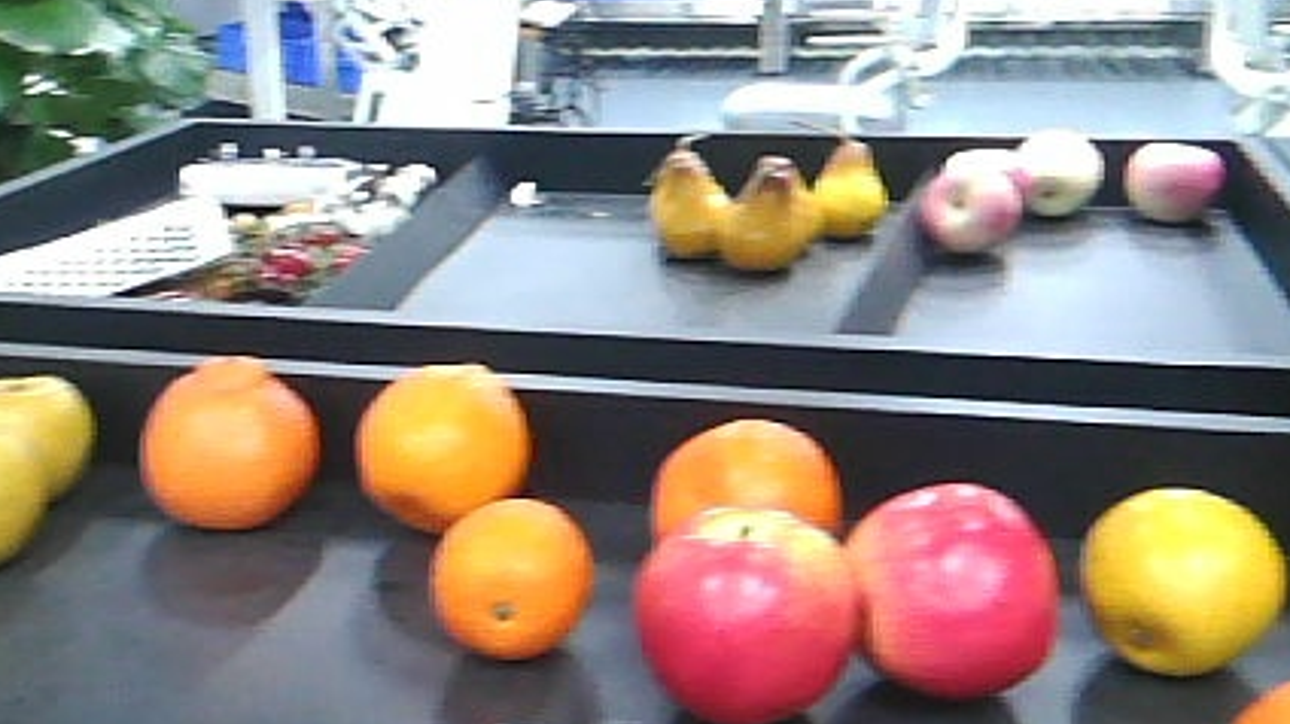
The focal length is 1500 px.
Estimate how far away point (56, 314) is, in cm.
106.3
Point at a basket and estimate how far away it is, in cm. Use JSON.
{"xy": [165, 238], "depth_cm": 133.3}
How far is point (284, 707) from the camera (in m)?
0.69
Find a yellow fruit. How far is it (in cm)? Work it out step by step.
Pixel: (1181, 564)
Edges: (1183, 488), (1183, 673)
Size in the image = 673 - 488 = 185 px
True size ≈ 8.3 cm
Distance from the camera = focal length * true size / size in the image = 1500 * 8.3 / 185 = 67.3 cm
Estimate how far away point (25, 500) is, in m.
0.83
